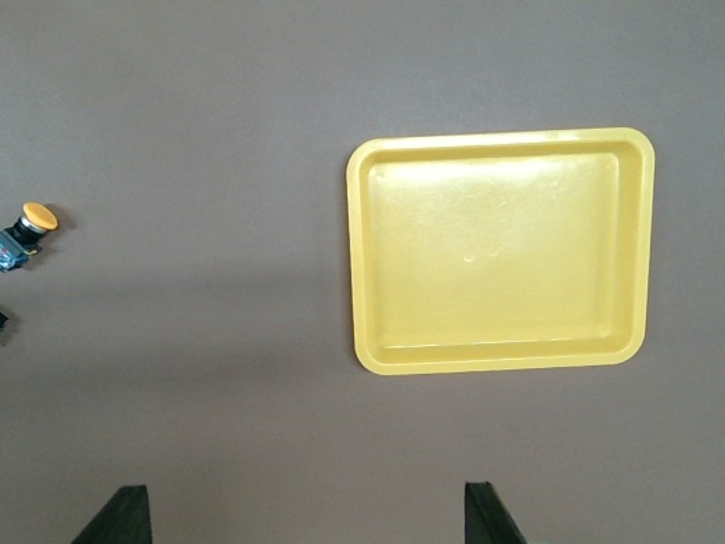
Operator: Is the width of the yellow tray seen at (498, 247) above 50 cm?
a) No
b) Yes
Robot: a
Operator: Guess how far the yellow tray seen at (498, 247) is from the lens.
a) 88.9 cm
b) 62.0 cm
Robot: b
